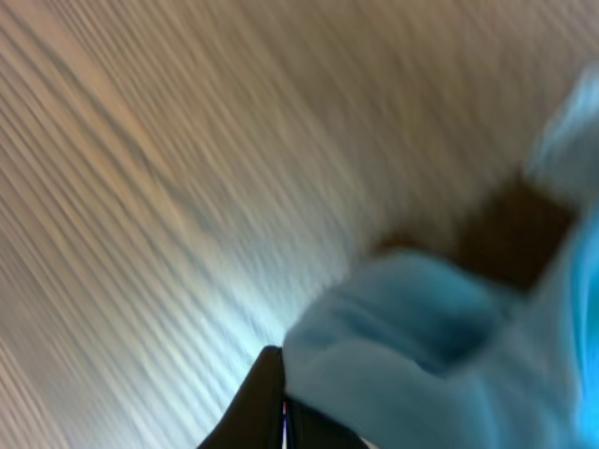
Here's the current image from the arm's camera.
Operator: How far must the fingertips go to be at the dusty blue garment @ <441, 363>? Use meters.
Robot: 0.051m
